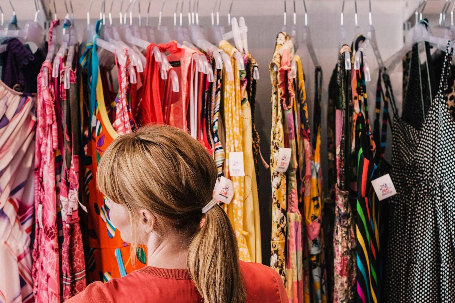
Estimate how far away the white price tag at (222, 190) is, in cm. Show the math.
Edges: (223, 176), (223, 202)
Actual size ≈ 7.3 cm
Size in the image = 202 - 176 = 26 px
Focal length ≈ 570 px
Depth = focal length × actual size / size in the image = 570 × 7.3 / 26 = 160.0 cm
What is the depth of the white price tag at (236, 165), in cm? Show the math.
Edges: (235, 151), (237, 176)
Actual size ≈ 7.3 cm
Size in the image = √((237 - 235)² + (176 - 151)²) = 25 px
Depth = focal length × actual size / size in the image = 570 × 7.3 / 25 = 166.4 cm
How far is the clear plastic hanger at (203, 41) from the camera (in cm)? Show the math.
Edges: (190, 1), (221, 69)
Actual size ≈ 24.2 cm
Size in the image = √((221 - 190)² + (69 - 1)²) = 75 px
Depth = focal length × actual size / size in the image = 570 × 24.2 / 75 = 183.9 cm
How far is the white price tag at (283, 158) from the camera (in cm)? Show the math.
Edges: (285, 147), (280, 172)
Actual size ≈ 7.4 cm
Size in the image = √((285 - 280)² + (172 - 147)²) = 25 px
Depth = focal length × actual size / size in the image = 570 × 7.4 / 25 = 168.7 cm
